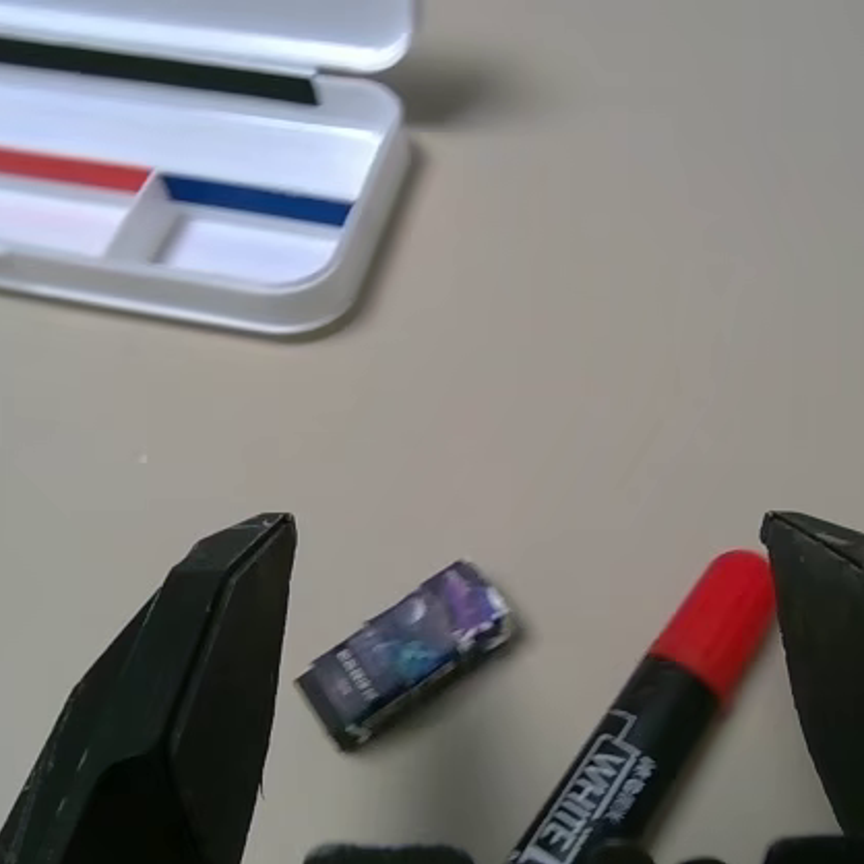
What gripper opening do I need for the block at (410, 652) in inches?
0.7 inches or so.

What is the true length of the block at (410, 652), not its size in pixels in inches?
1.7 inches.

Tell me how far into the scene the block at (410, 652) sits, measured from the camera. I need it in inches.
That's 6.1 inches.

